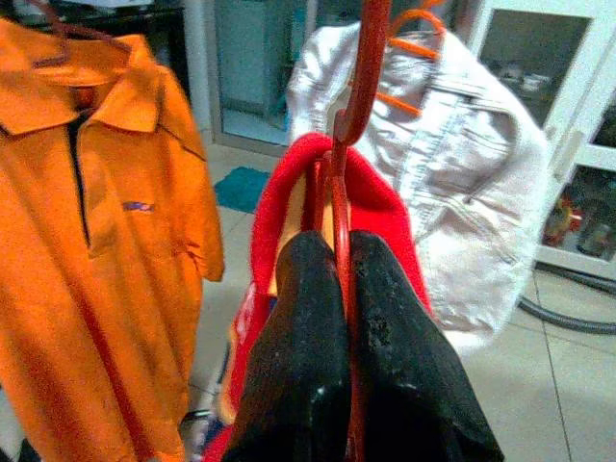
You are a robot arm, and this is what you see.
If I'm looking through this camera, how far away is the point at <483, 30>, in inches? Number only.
38.8
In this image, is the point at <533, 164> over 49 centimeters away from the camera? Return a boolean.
false
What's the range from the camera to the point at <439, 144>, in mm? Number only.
387
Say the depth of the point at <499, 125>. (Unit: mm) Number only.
357
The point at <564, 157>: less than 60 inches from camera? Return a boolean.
true
